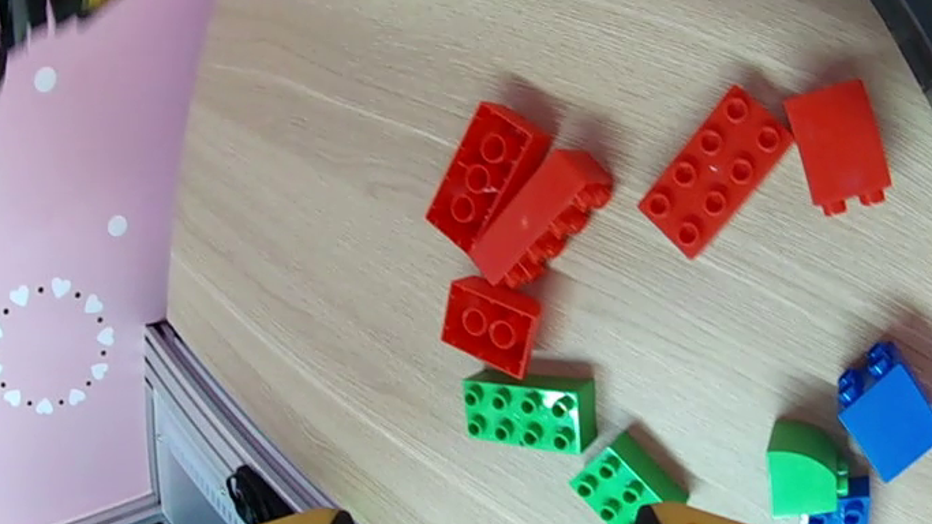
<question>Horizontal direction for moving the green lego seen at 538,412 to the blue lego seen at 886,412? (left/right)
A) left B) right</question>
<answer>B</answer>
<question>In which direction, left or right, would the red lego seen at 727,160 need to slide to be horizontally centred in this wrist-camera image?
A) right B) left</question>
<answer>B</answer>
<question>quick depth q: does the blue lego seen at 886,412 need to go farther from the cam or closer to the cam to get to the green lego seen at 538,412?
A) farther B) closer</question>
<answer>A</answer>
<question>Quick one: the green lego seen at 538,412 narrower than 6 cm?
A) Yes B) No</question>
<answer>A</answer>
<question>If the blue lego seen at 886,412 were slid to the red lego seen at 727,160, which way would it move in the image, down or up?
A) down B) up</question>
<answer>B</answer>
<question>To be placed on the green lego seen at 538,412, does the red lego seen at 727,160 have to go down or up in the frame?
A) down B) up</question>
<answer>A</answer>
